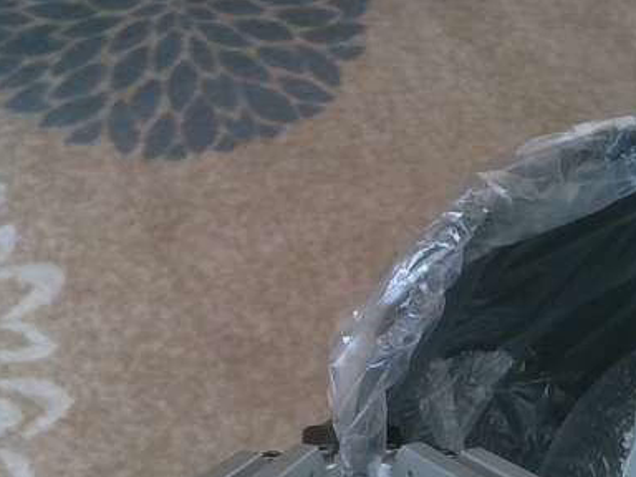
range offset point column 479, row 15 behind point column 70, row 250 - 17 cm
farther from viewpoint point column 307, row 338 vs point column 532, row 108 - point column 532, row 108
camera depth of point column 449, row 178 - 56 cm
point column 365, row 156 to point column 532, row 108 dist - 17 cm
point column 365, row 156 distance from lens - 56 cm
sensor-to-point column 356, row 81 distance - 61 cm
